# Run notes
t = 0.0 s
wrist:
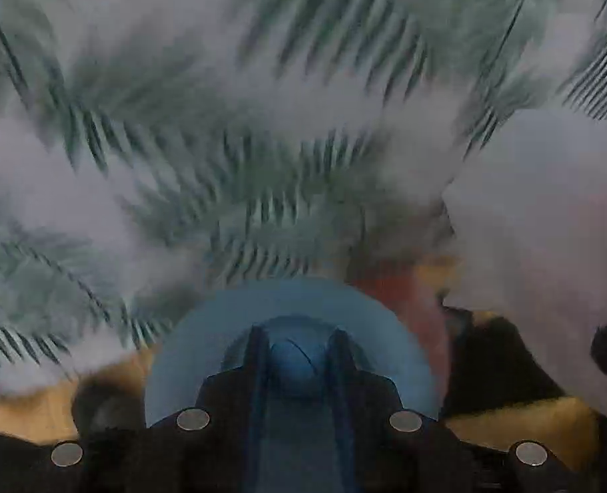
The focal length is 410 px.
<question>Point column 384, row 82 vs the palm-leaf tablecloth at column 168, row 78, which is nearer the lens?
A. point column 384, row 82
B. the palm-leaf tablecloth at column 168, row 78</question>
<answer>B</answer>
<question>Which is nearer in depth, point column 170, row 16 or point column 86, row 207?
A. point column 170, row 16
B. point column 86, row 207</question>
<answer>A</answer>
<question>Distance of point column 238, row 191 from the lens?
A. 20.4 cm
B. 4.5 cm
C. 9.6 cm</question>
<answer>A</answer>
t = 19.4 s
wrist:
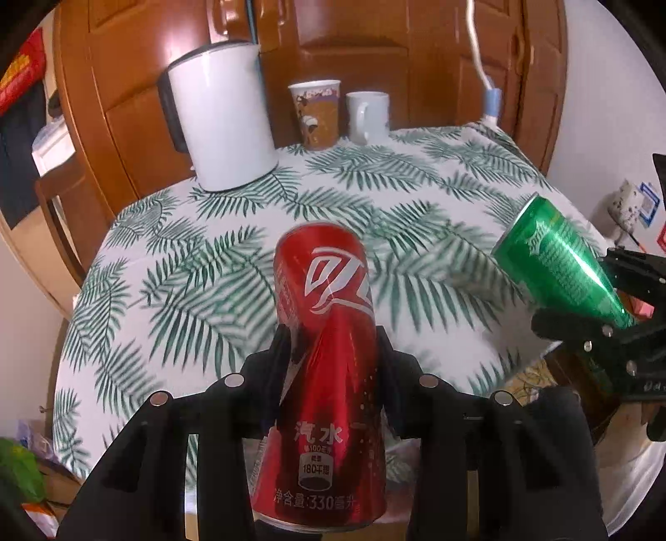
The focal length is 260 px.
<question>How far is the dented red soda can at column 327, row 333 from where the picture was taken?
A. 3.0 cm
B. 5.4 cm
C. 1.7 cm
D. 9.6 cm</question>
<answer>D</answer>
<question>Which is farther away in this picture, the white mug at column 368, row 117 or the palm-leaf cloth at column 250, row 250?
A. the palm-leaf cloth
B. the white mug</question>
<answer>B</answer>
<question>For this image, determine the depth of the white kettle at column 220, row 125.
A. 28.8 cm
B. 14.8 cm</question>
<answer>A</answer>
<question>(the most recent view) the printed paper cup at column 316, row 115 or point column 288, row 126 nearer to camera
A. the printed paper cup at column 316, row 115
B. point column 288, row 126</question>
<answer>A</answer>
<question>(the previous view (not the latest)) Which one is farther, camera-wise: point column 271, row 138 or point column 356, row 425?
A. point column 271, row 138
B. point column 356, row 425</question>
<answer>A</answer>
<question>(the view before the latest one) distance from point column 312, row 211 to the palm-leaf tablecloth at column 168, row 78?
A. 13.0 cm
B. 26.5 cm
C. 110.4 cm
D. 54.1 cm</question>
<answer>A</answer>
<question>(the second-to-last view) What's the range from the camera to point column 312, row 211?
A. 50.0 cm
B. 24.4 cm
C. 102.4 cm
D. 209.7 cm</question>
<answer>B</answer>
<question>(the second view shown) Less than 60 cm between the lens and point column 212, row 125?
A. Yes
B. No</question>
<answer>A</answer>
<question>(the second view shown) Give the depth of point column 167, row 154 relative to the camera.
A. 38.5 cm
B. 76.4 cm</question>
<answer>A</answer>
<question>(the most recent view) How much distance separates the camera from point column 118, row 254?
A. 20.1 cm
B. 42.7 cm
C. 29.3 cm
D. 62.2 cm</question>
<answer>C</answer>
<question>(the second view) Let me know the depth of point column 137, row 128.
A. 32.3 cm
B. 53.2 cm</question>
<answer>A</answer>
